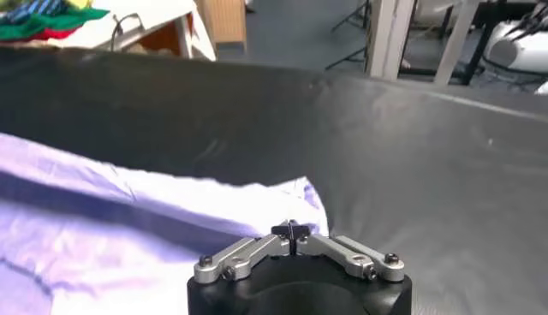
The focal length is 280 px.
Which lies at the greater depth: the point at [128, 222] or pixel [81, 91]? pixel [81, 91]
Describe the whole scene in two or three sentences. A robot gripper with silver linkages reaches over a dark tabletop, where a piece of pale fabric lies on the left. Behind the table is a room with a grey floor, a white-covered surface holding some colourful cloth, and various stands and equipment.
At what distance from the camera does pixel [154, 281] appear? 10.4 inches
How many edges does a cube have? A cube has twelve edges.
Between pixel [414, 138] and pixel [169, 206], which is at greater depth? pixel [414, 138]
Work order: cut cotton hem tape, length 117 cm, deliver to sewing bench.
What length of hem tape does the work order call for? The work order calls for 117 cm of hem tape.
From where this photo was taken, how far away is pixel [87, 95]? 20.8 inches
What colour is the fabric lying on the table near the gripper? It is a pale lavender, close to white.
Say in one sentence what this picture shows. It shows a gripper at the edge of a piece of light fabric spread on a dark table.
